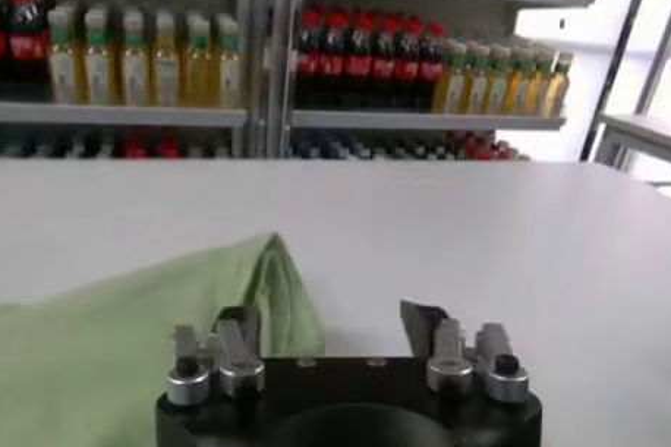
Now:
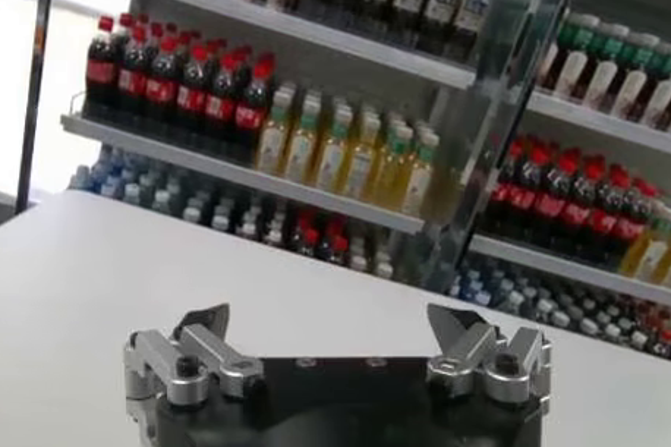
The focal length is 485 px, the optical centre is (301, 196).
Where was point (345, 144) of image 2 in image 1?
[144, 53]
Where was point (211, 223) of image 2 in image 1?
hidden
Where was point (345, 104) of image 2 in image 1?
[134, 11]
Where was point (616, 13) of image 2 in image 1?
out of view
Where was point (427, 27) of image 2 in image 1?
out of view
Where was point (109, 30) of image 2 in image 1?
out of view
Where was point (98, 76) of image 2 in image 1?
out of view
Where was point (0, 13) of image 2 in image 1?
out of view
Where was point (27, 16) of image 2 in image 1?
out of view
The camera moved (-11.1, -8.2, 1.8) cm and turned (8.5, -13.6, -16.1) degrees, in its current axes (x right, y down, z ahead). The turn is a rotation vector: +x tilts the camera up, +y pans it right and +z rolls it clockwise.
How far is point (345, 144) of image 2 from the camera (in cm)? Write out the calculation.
Same point in image 1: (144, 53)
Lens distortion: small
Corrected for the turn = (144, 53) rotated by (-8.5, 13.6, 16.1) degrees = (298, 112)
Disparity in x = 298 - 345 = -47 px
Pixels from centre = 298 - 301 = -3 px
Depth = (focal length * move right - pixels from centre * move ahead) / disparity = (485 * (-11.1) - (-3) * 1.8) / (-47) = (-5383.5 - (-5.4)) / (-47) = -5378.1 / (-47) = 114.4 cm
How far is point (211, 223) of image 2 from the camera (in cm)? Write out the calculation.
Same point in image 1: hidden, so can't triangulate
Estimated depth ~ 123.2 cm
